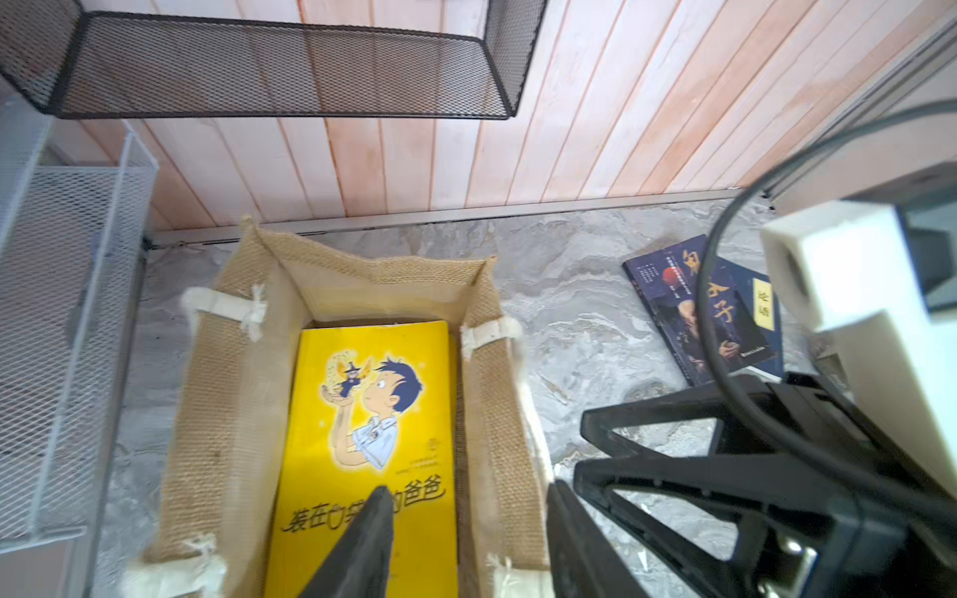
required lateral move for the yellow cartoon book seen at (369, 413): left
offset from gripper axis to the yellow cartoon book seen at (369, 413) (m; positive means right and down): [-0.090, 0.128]
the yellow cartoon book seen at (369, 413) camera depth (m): 0.300
